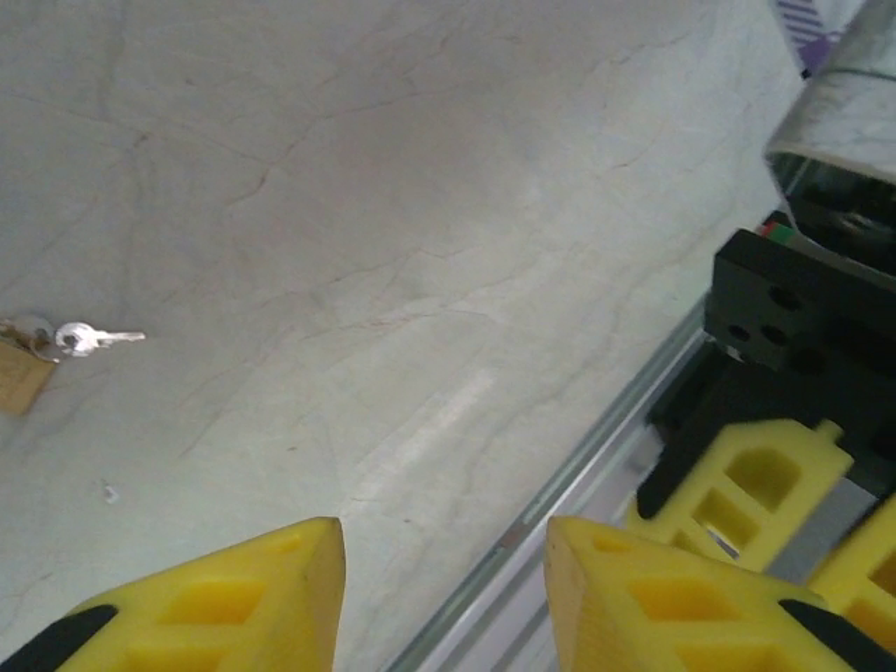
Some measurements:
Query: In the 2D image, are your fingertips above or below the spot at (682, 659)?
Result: The fingertips appear above the spot at (682, 659) in the 2D image.
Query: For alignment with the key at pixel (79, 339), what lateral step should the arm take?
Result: Close to 15.6 centimeters to the left.
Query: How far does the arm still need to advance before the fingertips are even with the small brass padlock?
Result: 12.4 centimeters ahead.
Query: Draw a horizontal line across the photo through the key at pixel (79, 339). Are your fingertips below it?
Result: Yes.
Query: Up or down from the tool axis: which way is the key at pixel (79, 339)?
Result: Move down.
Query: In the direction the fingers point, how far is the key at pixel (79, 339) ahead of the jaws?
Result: Something like 14.3 centimeters.
